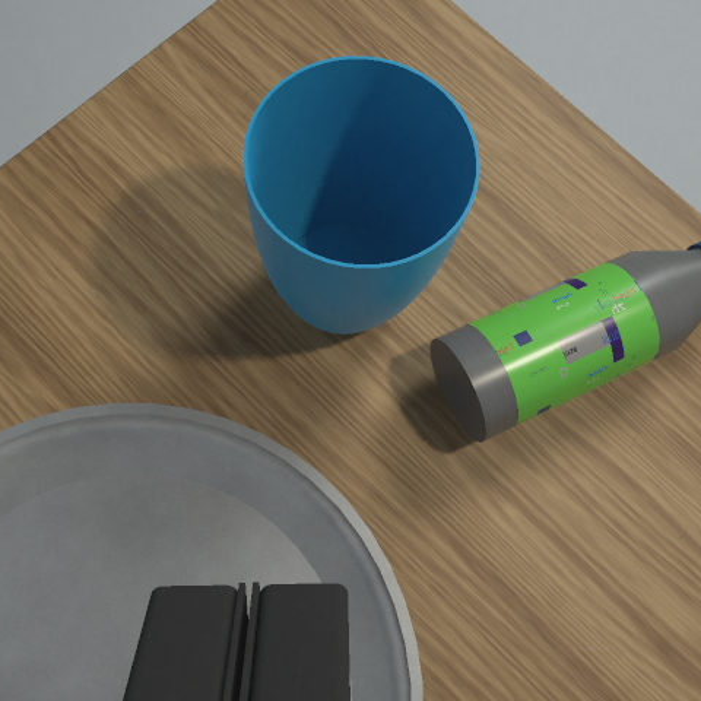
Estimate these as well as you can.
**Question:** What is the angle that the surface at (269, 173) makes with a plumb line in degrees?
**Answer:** 4

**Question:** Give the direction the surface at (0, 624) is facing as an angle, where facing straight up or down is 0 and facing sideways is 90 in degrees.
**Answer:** 0

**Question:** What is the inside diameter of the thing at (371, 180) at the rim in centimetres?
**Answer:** 7.9

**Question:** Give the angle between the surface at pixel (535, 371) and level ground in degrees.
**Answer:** 24

